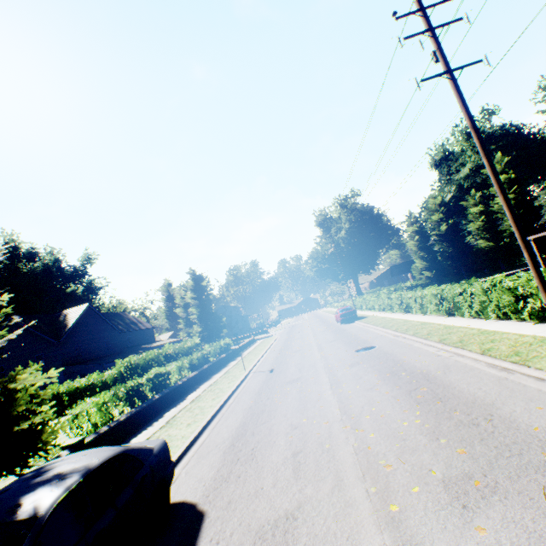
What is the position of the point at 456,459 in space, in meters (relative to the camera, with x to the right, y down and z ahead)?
(2.88, 2.92, 4.27)

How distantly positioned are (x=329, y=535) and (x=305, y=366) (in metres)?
10.4

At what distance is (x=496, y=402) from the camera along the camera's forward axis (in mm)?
5566

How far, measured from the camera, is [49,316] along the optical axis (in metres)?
36.0

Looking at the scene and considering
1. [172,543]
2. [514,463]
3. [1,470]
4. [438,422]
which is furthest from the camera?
[1,470]

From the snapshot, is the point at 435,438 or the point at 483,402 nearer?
the point at 435,438

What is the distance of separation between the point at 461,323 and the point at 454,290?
1.92 meters

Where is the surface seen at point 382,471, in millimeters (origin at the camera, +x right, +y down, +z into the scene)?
(1798, 3253, 4477)

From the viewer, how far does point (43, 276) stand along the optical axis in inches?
1843

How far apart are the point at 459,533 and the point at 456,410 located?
3089 mm

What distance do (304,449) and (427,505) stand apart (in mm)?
2780

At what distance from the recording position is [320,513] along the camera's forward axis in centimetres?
398

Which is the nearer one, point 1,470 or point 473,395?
point 473,395

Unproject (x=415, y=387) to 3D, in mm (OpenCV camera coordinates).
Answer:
(3856, 3115, 7410)

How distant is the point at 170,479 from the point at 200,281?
49.5 metres

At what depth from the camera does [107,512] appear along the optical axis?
3668 mm

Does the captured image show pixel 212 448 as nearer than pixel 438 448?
No

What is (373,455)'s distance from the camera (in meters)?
4.95

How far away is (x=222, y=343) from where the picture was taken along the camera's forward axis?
2677 centimetres

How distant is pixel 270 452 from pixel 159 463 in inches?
94.9

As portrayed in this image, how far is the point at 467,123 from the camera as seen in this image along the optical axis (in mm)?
8898

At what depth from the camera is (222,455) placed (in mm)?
6754

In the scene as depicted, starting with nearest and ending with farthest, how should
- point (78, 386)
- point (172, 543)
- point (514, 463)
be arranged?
point (514, 463) < point (172, 543) < point (78, 386)
